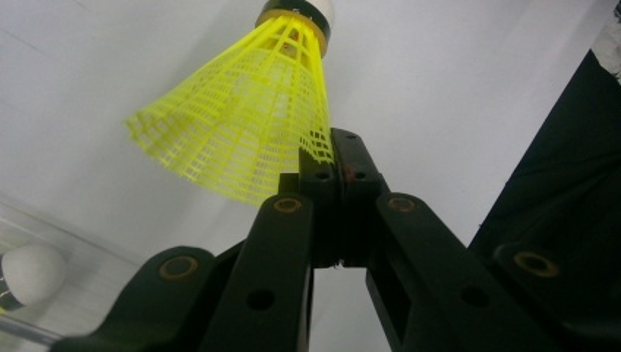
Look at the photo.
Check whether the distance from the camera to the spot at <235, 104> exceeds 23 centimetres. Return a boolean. False
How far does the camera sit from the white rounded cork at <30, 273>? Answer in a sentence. The white rounded cork at <30, 273> lies at roughly 14.2 centimetres from the camera.
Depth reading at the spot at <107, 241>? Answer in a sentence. The spot at <107, 241> has a depth from the camera of 17.4 centimetres.
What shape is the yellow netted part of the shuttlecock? A flared cone
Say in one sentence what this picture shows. A black robotic gripper is at the rim of a yellow shuttlecock above a pale surface.
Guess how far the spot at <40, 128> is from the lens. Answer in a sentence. The spot at <40, 128> has a depth from the camera of 16.0 centimetres.
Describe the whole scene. A black gripper reaches in from the bottom of the view, with its tips at the edge of a yellow netted shuttlecock over a whitish surface. At the lower left, a white rounded tip with a dark band is partly visible near a clear plastic edge. Dark material that looks like fabric lies along the right side.
